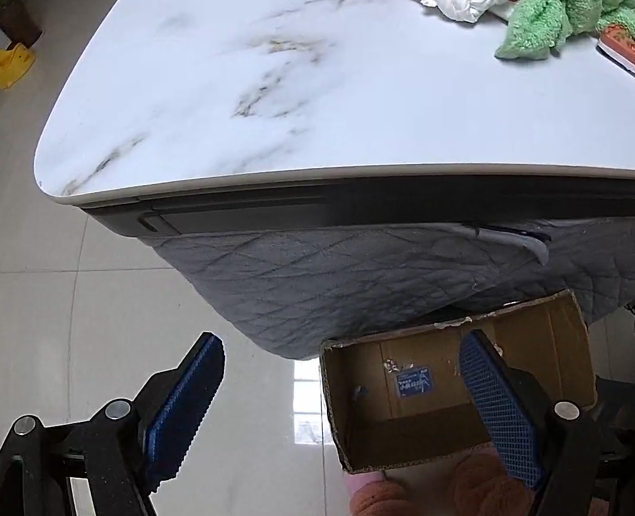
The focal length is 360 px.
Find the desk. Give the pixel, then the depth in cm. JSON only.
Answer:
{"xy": [282, 58], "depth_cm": 18.1}

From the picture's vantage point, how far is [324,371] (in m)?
0.455

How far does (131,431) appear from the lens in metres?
0.068

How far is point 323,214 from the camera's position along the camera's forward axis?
0.205 metres

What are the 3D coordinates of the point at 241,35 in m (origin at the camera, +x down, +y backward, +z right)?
(-0.138, -0.193, -0.050)

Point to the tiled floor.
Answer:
(17,305)

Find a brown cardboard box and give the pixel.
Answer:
[458, 393]

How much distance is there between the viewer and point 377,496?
638 mm

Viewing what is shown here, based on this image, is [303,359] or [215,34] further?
[303,359]

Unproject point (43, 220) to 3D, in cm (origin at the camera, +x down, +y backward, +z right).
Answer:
(-12.9, -108.7, -105.4)

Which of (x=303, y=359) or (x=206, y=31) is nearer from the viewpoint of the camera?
(x=206, y=31)

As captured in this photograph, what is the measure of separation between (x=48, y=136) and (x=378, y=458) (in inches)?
21.08

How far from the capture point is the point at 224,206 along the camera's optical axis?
0.639ft

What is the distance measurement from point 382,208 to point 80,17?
265.6 centimetres

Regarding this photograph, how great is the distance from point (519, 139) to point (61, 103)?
0.301m

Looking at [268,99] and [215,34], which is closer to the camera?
[268,99]

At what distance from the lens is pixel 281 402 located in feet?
2.693

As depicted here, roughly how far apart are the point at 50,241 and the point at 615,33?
1.483m

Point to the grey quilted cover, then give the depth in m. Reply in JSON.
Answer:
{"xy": [370, 275], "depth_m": 0.352}

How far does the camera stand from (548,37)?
14.3 cm

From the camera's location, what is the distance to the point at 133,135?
0.583 ft

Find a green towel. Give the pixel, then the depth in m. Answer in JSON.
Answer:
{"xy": [552, 11], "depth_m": 0.136}
